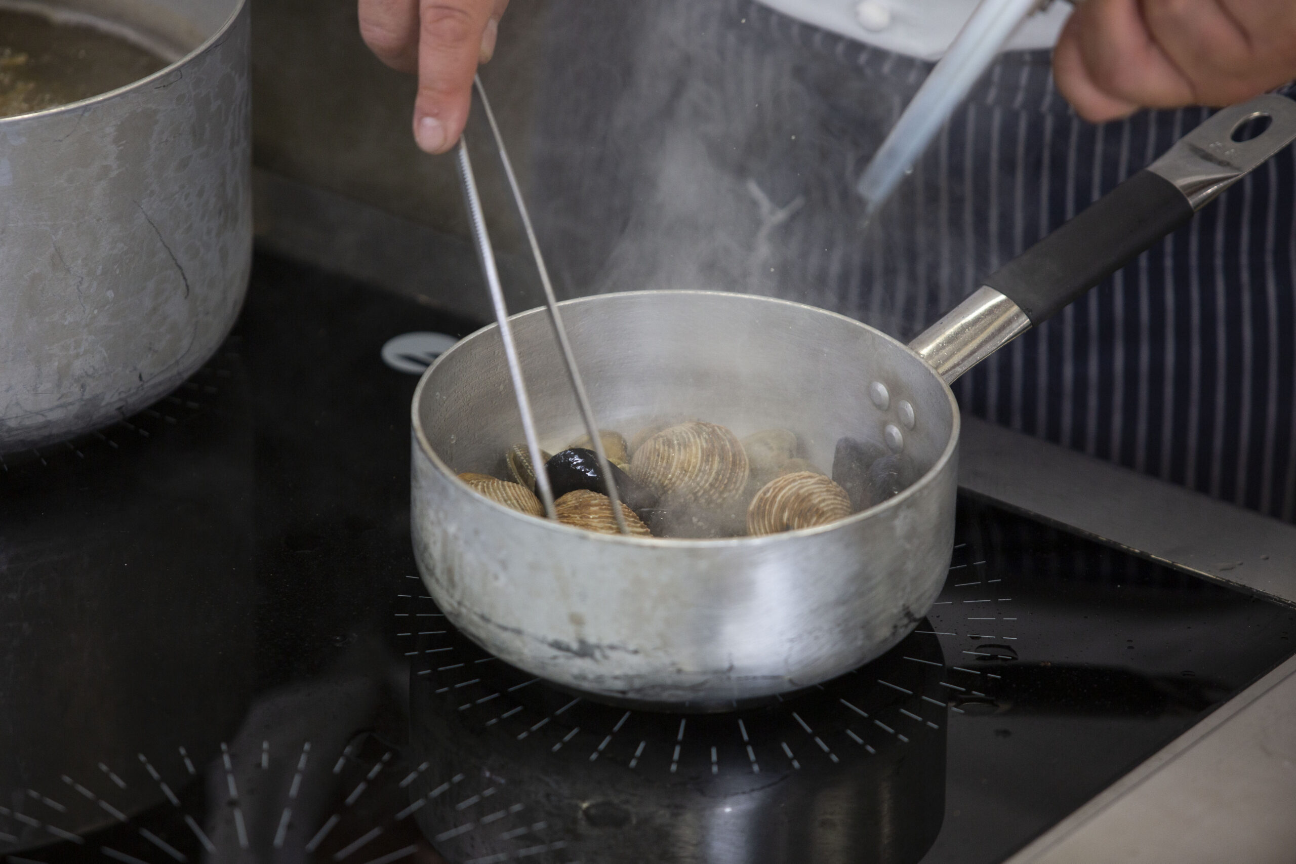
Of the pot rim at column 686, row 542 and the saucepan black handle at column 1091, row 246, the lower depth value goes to the pot rim.
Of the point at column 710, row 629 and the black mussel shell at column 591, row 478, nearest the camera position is the point at column 710, row 629.
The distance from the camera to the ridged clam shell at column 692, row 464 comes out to 75.9 cm.
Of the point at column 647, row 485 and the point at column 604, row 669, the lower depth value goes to the point at column 604, row 669.
